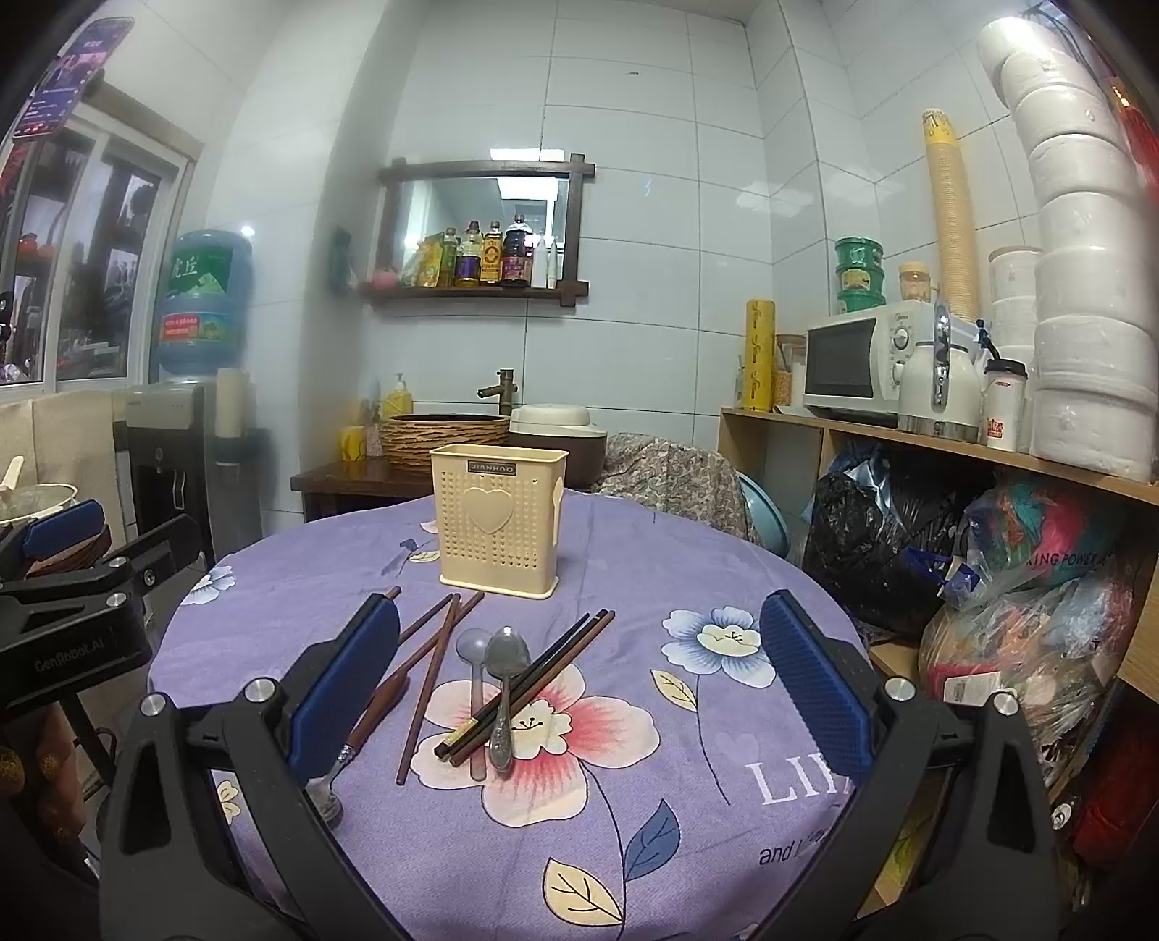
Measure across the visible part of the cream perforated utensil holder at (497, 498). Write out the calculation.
Actual size ~ 13.5 cm
Opposite edges: (436, 516), (559, 525)
Apparent size = sqrt((559 - 436)**2 + (525 - 516)**2) = 123 px
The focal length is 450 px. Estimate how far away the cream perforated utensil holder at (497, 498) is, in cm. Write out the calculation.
Distance = focal length * actual size / apparent size = 450 * 13.5 / 123 = 49.4 cm
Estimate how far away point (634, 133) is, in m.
1.319
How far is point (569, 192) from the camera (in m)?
1.328
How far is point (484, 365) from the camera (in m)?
1.439
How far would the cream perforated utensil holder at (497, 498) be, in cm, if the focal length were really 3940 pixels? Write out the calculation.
Distance = focal length * actual size / apparent size = 3940 * 13.5 / 123 = 432.4 cm
